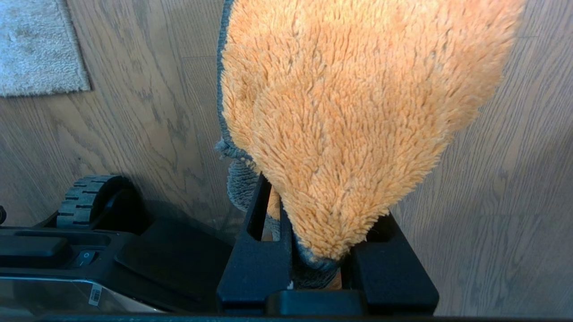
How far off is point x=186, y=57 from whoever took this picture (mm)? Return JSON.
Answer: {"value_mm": 427}
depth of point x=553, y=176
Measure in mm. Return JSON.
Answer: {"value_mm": 478}
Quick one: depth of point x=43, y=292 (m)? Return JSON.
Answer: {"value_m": 0.315}
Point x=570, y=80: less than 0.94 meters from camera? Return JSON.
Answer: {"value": true}
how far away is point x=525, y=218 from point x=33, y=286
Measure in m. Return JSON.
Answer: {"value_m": 0.748}
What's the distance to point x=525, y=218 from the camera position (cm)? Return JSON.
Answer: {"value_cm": 52.0}
